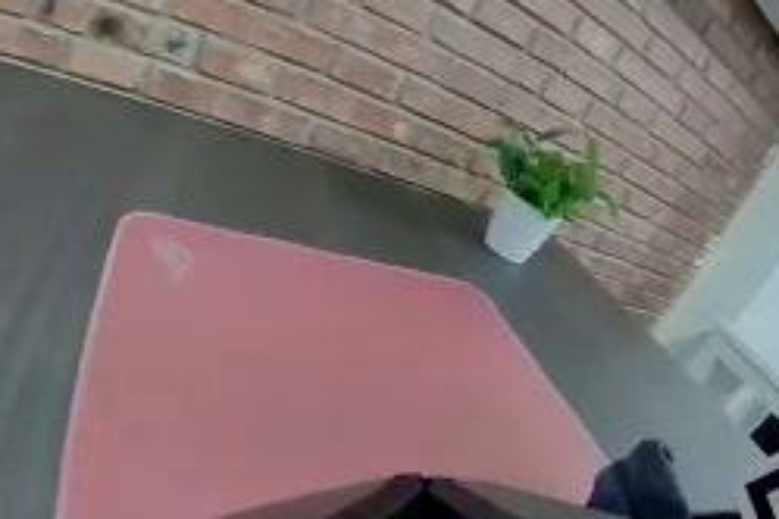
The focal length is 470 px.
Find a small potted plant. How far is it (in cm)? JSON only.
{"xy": [549, 189], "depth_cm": 69.4}
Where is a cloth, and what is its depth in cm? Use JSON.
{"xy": [639, 489], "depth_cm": 28.9}
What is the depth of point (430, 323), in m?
0.457
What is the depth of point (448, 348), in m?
0.434
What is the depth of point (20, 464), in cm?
16.9
